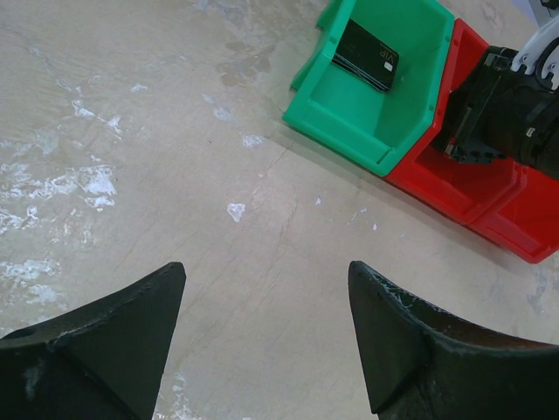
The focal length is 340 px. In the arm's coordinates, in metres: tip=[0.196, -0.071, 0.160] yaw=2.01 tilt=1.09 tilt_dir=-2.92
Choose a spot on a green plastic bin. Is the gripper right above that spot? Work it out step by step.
Green plastic bin: pixel (369, 124)
Where the gripper would land: (202, 278)
Error right in the image ≈ 0.174 m
Error up in the image ≈ 0.171 m
Image right, in the arm's axes = (cos(yaw), sin(yaw)) = (cos(2.01), sin(2.01)) = (-0.425, 0.905)
Image up, in the arm's axes = (-sin(yaw), cos(yaw)) = (-0.905, -0.425)
Move = error right · image right + error up · image up = 0.174 · (-0.425, 0.905) + 0.171 · (-0.905, -0.425) = (-0.229, 0.085) m
New position = tip + move = (0.196, -0.071) + (-0.229, 0.085) = (-0.033, 0.014) m
Length of the move = √((-0.229)² + 0.085²) = 0.244 m
Lined up (within 0.02 m)? 0.244 ≥ 0.02, so no
